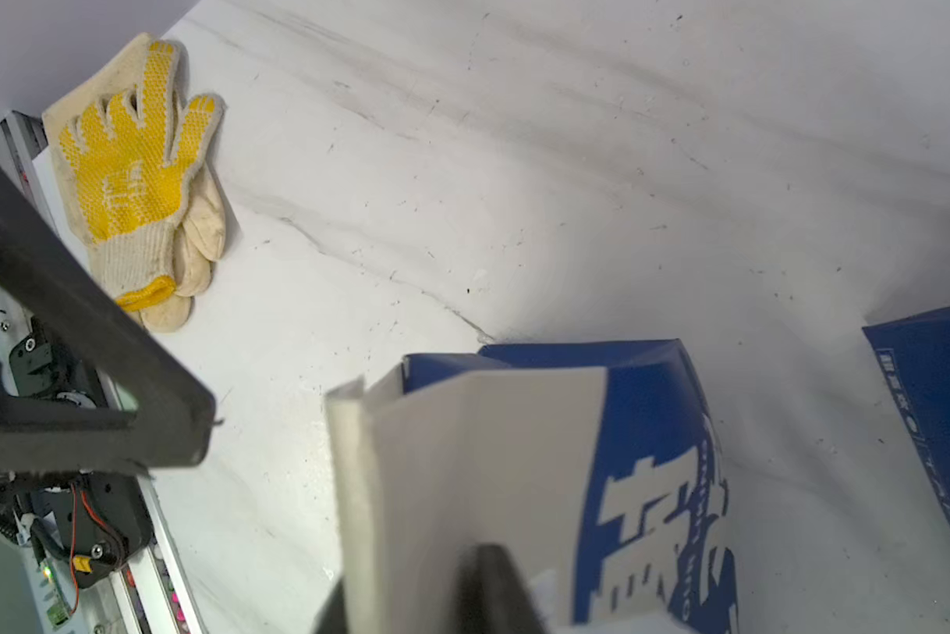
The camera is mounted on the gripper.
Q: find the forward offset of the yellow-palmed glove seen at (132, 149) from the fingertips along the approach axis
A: 37.2 cm.
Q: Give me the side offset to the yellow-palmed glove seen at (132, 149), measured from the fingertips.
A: Just about 24.6 cm to the left.
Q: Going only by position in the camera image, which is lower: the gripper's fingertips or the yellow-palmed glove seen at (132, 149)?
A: In the camera image, the gripper's fingertips appear lower than the yellow-palmed glove seen at (132, 149).
